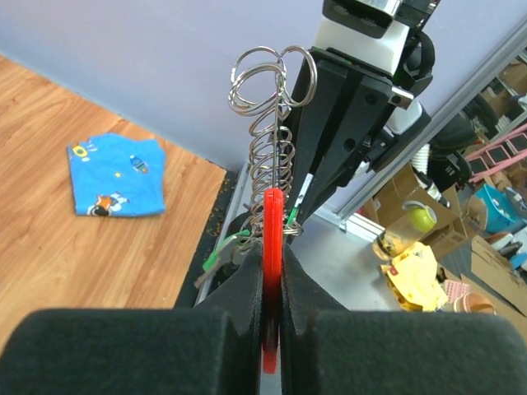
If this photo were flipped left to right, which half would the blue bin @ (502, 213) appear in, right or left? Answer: Left.
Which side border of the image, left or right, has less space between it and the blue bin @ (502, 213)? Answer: Right.
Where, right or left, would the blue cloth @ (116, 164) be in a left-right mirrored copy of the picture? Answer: Right.
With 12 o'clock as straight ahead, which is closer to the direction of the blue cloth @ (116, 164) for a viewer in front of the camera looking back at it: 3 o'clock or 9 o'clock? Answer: 3 o'clock.
